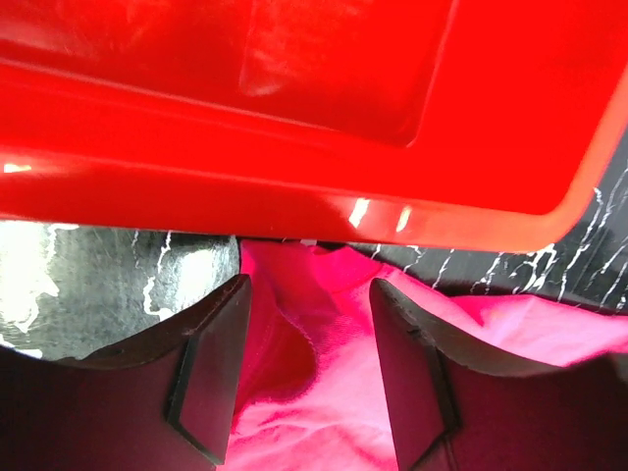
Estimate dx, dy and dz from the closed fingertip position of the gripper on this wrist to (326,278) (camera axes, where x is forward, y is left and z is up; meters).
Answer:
(0.024, -0.007, 0.002)

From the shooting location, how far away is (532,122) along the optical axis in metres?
0.128

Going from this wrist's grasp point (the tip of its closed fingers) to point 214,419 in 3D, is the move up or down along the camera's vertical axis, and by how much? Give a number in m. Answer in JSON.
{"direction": "down", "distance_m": 0.027}

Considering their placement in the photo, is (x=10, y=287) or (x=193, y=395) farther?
(x=10, y=287)

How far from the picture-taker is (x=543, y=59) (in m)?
0.126

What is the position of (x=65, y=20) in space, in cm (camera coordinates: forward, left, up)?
(11.3, 7.5, 6.6)

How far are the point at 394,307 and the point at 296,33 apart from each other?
0.104 meters

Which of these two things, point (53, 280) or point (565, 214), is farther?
point (53, 280)

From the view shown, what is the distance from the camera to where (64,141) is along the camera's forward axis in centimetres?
6.6

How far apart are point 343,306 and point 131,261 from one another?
8.9 cm

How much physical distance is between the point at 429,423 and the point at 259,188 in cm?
5.9

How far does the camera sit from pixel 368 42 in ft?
0.497

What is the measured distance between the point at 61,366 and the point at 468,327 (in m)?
0.226

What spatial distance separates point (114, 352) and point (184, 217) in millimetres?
31

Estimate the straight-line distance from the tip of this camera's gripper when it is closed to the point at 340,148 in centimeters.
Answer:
5.8

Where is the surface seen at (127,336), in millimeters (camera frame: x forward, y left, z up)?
(165, 82, -42)

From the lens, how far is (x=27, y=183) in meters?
0.061

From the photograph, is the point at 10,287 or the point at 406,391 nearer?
the point at 406,391

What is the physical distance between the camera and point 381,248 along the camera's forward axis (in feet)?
0.664

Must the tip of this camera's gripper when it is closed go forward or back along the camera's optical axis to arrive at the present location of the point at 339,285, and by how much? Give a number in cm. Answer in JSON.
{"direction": "forward", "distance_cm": 2.6}

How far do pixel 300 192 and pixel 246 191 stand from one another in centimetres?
1.2

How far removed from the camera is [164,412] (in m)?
0.065

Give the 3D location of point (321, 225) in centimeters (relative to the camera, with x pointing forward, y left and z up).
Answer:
(8.6, -0.1, 0.3)

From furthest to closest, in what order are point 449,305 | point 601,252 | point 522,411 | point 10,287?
1. point 601,252
2. point 449,305
3. point 10,287
4. point 522,411

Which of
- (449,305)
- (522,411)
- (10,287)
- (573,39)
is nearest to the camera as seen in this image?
(522,411)

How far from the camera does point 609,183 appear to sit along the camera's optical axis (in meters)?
0.264

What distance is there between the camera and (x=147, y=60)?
0.411ft
